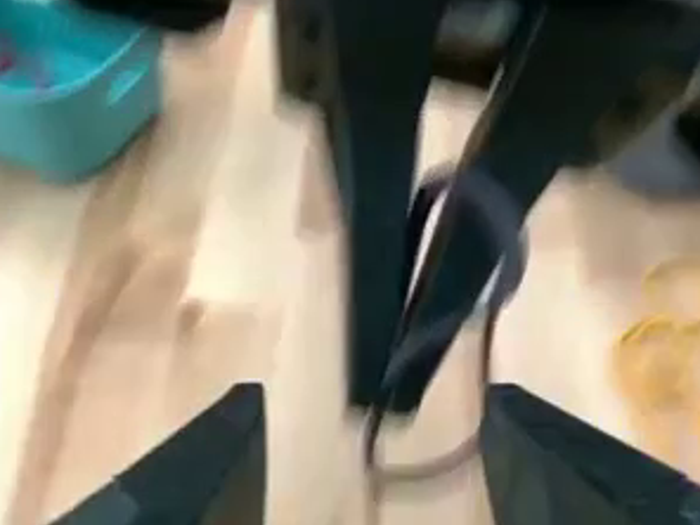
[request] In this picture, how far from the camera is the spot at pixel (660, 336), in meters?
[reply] ~0.324 meters
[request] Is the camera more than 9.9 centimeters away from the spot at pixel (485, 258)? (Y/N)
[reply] Y
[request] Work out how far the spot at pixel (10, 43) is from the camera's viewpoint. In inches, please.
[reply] ~17.4 inches
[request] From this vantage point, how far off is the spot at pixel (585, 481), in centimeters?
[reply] ~7.5 centimeters
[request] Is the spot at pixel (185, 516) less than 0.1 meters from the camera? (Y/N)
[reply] Y
